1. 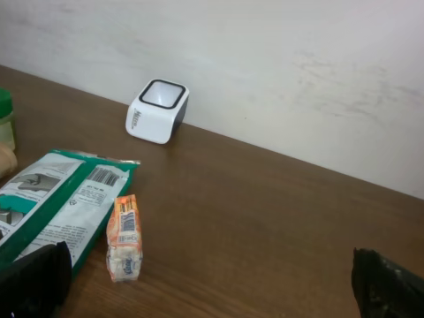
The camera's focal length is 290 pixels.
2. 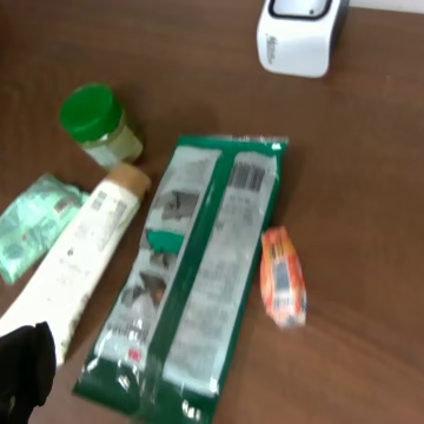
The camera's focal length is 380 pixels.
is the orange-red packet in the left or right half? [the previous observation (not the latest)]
left
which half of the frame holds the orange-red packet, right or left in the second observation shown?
right
